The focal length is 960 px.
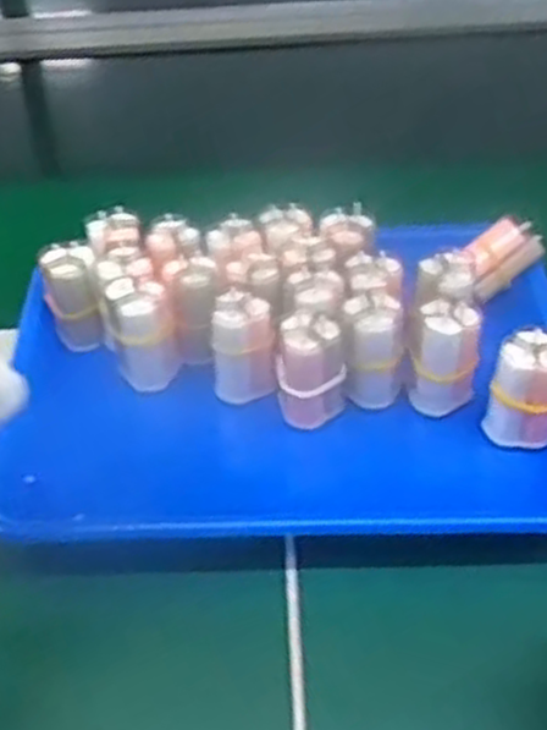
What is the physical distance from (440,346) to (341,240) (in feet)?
0.332

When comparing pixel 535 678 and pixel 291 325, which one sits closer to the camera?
pixel 535 678

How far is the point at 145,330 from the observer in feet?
1.832

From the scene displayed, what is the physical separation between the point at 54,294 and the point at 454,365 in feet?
0.809

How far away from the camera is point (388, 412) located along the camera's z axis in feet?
1.880

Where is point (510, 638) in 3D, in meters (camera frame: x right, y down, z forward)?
(0.114, 0.132, 0.469)

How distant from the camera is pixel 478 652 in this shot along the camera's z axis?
47.8 cm

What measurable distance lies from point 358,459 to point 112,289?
178 mm

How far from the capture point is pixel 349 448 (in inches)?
22.92

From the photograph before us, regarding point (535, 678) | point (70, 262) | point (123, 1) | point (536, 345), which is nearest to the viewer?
point (535, 678)

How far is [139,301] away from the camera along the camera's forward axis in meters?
0.548

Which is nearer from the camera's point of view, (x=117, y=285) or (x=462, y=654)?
(x=462, y=654)

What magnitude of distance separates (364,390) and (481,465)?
80 mm

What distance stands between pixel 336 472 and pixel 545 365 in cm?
14.7

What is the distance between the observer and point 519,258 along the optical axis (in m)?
0.602

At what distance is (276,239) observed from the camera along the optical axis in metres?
0.594

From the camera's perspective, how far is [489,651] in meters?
0.476

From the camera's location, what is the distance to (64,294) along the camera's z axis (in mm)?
587

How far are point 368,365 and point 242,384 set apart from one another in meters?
0.074

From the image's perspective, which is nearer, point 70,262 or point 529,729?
point 529,729

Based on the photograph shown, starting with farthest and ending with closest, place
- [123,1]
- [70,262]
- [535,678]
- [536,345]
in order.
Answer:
[123,1] > [70,262] > [536,345] > [535,678]

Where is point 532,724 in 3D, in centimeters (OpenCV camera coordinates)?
(12.3, 17.1, 46.3)

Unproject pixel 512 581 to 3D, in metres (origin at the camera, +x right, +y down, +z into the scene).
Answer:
(0.115, 0.104, 0.468)
